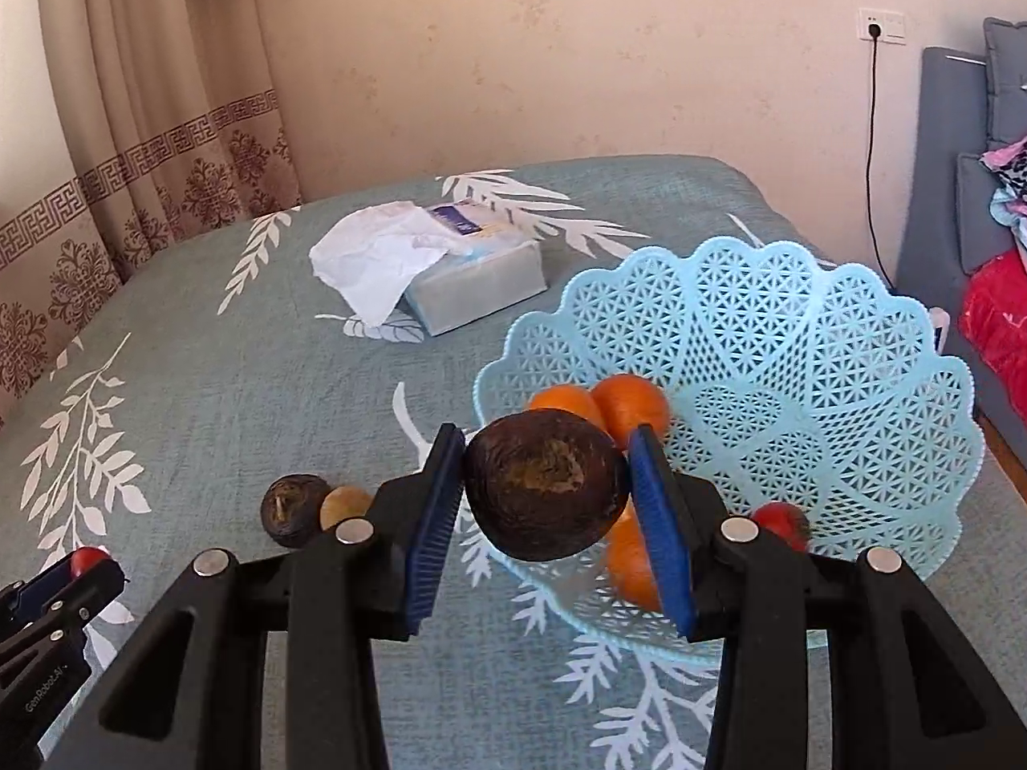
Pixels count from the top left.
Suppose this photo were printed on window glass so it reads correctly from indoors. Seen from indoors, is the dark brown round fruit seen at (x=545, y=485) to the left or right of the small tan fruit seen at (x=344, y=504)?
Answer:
right
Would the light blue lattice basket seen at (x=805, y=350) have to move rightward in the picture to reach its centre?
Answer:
no
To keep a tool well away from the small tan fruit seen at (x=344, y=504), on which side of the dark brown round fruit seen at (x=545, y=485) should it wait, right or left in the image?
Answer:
right
